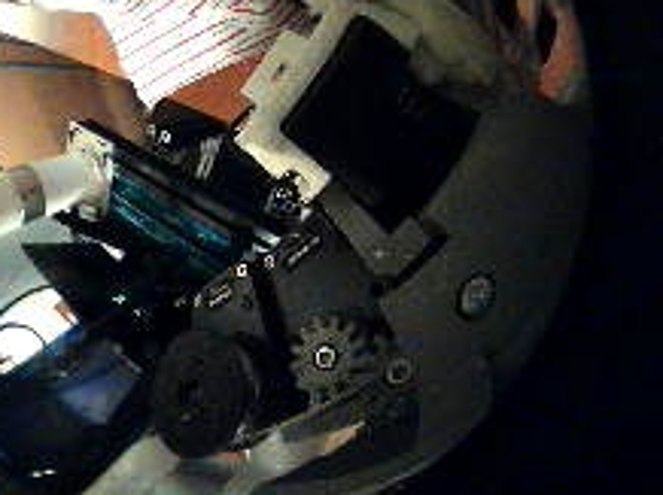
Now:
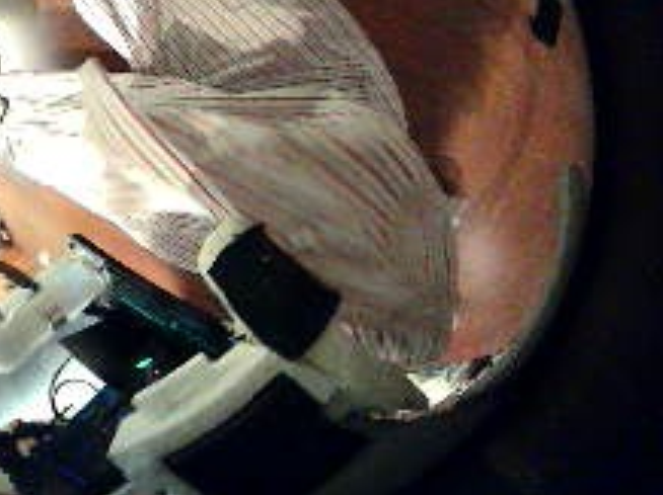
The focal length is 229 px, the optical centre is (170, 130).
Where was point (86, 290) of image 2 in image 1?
[80, 178]
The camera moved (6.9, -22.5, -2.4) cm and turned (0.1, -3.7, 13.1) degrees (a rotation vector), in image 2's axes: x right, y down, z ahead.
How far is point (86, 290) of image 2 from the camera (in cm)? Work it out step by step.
In image 1: (80, 178)
Lens distortion: too large to triangulate
Estimated depth ≈ 41.3 cm
